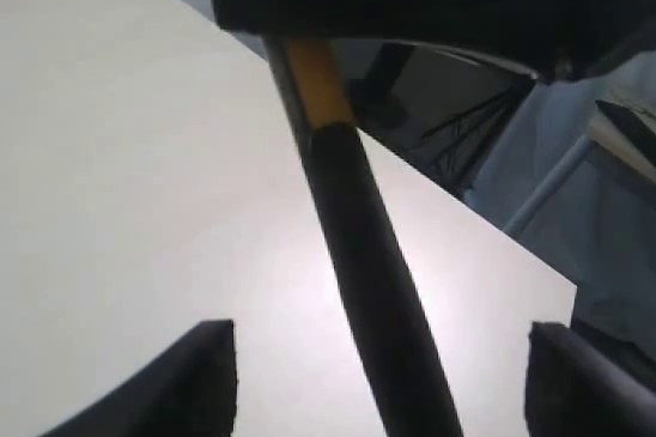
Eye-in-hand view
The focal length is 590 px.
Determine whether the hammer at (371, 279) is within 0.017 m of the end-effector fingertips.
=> no
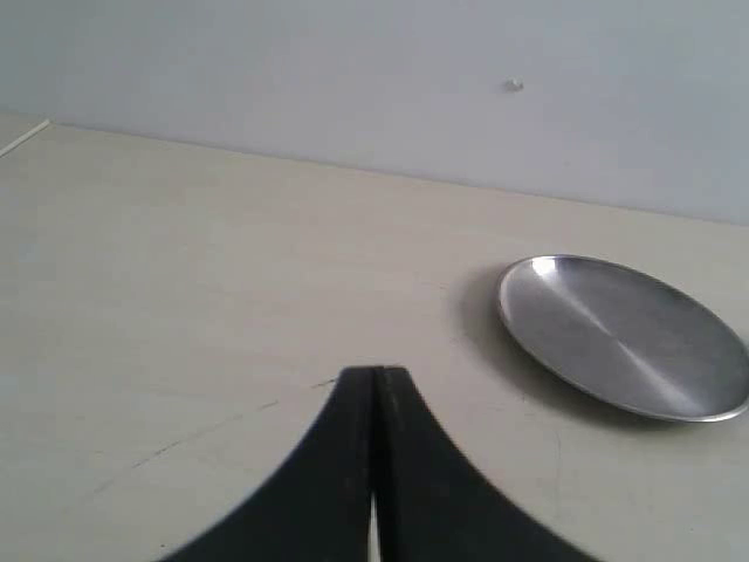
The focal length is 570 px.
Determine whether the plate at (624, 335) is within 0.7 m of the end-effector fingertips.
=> yes
